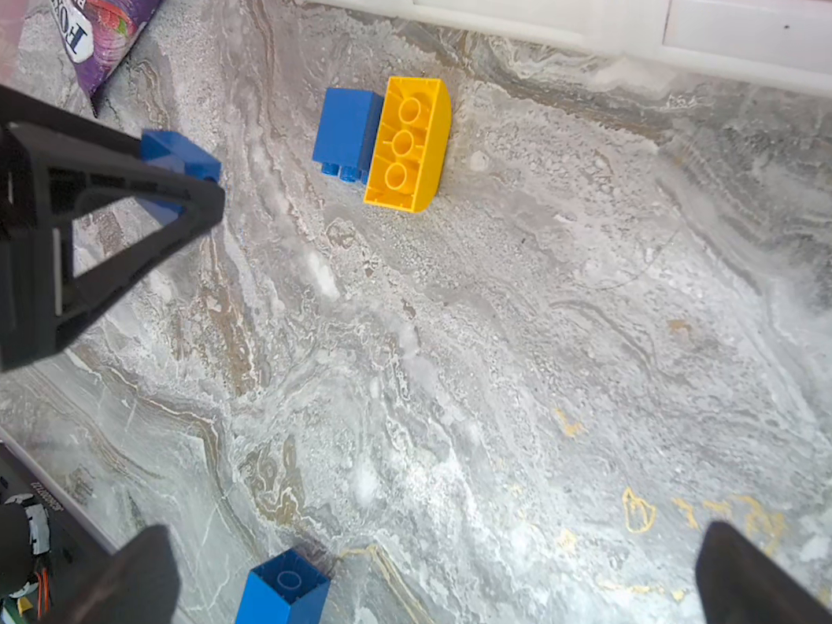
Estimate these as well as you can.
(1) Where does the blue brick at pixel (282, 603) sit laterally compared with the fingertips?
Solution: My estimate is 76mm left.
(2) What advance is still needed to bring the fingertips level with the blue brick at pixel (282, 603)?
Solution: About 106mm.
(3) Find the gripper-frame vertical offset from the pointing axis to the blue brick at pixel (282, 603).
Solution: 182mm down.
